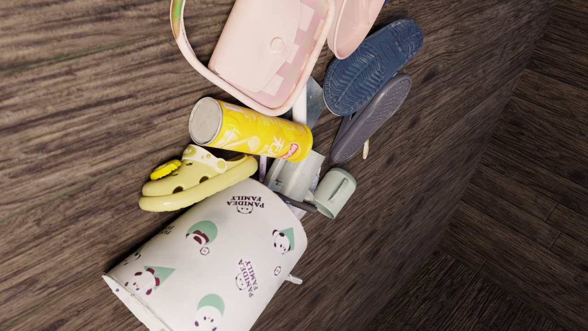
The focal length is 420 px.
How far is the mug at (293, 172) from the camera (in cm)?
82.4
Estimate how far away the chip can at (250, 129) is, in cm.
66.6
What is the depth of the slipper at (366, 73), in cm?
84.4
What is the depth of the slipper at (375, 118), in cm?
96.1
